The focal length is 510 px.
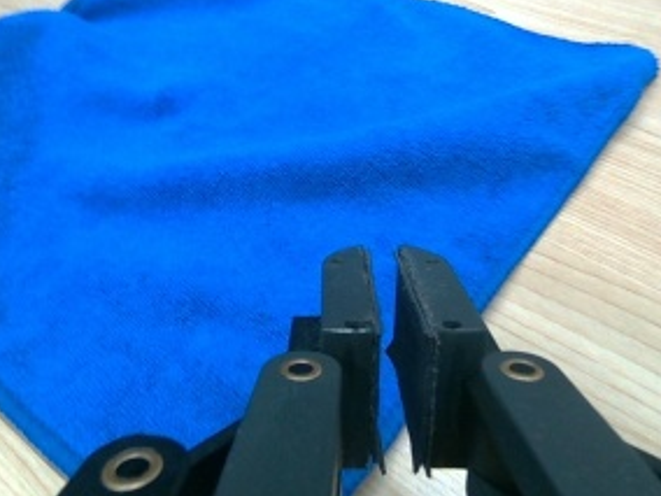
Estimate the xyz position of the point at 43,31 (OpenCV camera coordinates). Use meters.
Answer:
(-0.154, -0.116, 0.272)

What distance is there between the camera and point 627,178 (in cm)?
20.4

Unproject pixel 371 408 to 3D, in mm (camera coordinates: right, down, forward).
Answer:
(6, 25, 77)

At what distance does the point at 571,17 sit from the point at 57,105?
10.93 inches

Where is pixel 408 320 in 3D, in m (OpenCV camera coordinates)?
(0.013, 0.012, 0.085)

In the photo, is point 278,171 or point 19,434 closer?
point 19,434

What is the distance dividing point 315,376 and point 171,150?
180mm

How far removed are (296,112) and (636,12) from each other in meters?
0.21

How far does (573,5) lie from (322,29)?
0.483ft

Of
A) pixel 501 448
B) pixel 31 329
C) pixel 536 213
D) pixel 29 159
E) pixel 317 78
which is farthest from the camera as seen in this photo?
pixel 317 78

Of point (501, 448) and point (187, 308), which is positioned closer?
point (501, 448)

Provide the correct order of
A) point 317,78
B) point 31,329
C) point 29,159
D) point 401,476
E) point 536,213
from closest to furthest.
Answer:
point 401,476 → point 31,329 → point 536,213 → point 29,159 → point 317,78

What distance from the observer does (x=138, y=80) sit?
259 millimetres

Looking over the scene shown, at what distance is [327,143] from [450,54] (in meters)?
0.09

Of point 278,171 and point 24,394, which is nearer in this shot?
point 24,394

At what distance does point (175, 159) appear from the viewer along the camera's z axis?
0.717 ft

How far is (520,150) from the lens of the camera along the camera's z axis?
212 mm

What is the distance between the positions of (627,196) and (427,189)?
79 mm

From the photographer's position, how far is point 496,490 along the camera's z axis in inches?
2.54

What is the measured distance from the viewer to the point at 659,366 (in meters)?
0.15

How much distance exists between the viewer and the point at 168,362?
0.524 ft

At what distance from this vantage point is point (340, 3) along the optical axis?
11.76 inches

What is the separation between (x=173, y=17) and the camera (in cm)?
29.7
